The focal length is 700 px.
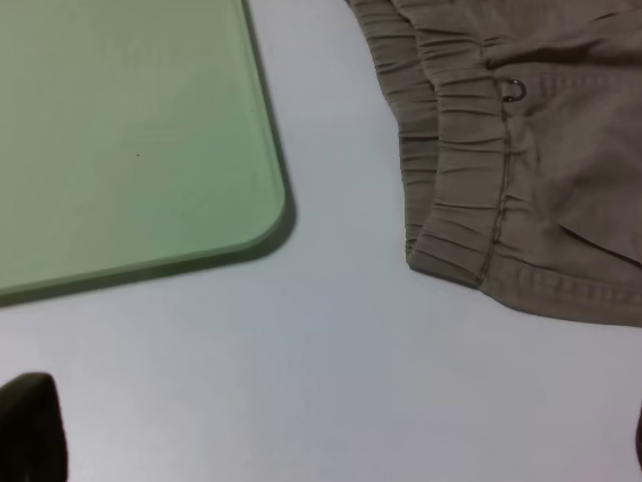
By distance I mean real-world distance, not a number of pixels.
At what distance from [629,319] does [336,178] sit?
0.19 metres

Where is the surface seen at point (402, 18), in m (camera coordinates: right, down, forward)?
(0.057, -0.153, 0.484)

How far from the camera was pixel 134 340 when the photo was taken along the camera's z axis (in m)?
0.39

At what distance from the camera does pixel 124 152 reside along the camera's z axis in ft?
1.48

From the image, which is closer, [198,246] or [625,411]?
[625,411]

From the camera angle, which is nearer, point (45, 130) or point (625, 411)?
point (625, 411)

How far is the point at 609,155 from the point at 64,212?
1.070 feet

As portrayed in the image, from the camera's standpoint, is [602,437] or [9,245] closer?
[602,437]

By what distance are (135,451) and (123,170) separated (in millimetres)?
177

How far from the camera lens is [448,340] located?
38.3 centimetres

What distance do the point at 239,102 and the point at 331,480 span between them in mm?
252

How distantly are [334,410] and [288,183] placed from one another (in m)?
0.15

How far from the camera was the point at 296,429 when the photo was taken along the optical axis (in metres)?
0.36

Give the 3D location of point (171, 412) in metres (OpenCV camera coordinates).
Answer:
(-0.078, 0.089, 0.364)

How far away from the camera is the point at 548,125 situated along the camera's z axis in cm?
41.9

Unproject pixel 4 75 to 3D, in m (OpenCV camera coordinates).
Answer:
(-0.220, -0.115, 0.486)

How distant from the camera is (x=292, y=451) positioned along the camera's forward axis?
35.3 cm

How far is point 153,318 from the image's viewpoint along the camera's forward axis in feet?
1.28

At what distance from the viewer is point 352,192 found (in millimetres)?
434

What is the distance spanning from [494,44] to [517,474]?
0.903 feet

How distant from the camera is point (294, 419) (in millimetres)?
361
